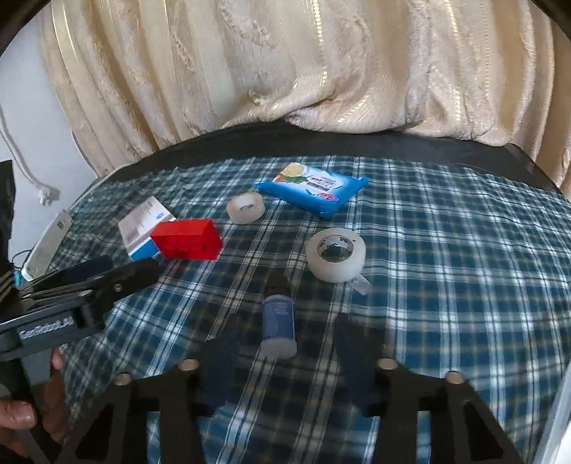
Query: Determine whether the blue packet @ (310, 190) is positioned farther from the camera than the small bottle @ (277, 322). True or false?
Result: True
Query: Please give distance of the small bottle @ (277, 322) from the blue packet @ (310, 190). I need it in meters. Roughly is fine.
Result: Approximately 0.13 meters
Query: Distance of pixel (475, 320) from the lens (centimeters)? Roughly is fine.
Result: Approximately 11 centimeters
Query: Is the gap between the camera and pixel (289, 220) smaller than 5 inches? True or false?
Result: False
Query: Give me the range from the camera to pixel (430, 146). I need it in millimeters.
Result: Approximately 295 millimeters
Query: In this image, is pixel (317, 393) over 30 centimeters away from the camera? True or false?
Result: False
